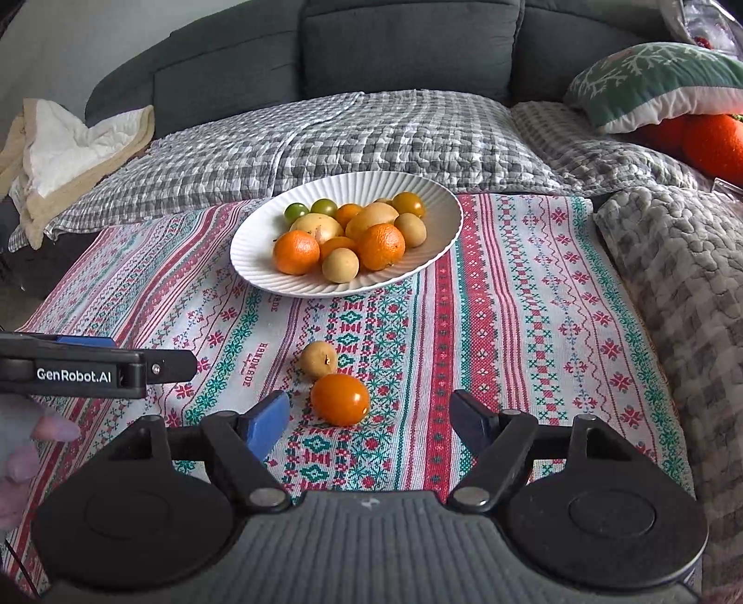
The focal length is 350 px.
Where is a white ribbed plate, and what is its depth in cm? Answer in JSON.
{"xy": [251, 248], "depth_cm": 30.3}
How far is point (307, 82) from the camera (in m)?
0.794
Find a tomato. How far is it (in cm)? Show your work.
Position in the image: (339, 397)
Edges: (340, 373), (340, 426)
Span in the image = 426 - 373 = 53 px
Real span ≈ 3.0 cm
Distance = focal length · real span / span in the image = 350 · 3.0 / 53 = 19.8 cm
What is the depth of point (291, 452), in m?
0.184
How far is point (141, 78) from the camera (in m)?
0.845
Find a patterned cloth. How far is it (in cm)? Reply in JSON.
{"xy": [524, 317], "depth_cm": 22.9}
